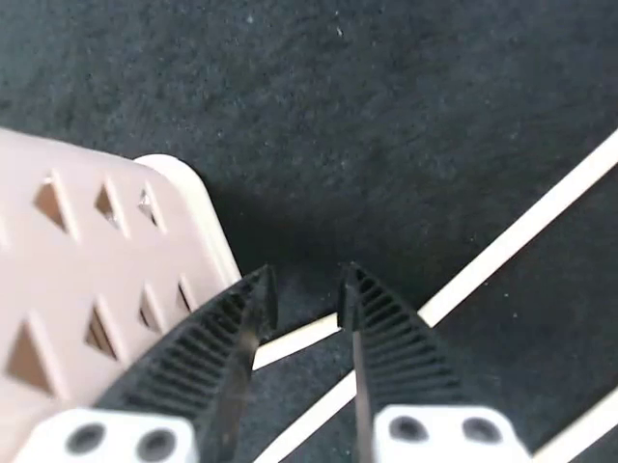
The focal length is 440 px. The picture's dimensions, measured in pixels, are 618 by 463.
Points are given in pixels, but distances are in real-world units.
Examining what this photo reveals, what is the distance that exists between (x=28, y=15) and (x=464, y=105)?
16.0cm

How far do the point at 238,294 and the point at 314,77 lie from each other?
70 mm

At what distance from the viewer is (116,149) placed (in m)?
0.15

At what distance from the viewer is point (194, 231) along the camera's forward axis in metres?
0.14

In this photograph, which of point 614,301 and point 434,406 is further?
point 614,301

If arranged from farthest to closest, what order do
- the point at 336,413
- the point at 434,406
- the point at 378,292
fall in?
the point at 336,413
the point at 378,292
the point at 434,406

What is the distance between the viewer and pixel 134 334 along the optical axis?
0.315ft

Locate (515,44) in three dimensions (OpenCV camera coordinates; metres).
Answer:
(0.057, -0.049, 0.119)

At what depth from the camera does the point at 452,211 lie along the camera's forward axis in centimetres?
12.6

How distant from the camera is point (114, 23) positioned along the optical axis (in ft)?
0.50

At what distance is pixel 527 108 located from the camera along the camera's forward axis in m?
0.12

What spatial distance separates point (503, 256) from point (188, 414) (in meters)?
0.09

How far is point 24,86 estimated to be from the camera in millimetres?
166

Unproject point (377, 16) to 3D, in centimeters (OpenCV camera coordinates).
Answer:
(2.2, -6.1, 12.9)

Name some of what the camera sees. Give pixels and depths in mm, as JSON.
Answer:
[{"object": "chopstick", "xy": [298, 336], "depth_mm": 139}]

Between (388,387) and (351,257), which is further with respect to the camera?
(351,257)

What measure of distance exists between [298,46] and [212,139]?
40mm

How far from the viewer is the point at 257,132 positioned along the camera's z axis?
0.14 meters
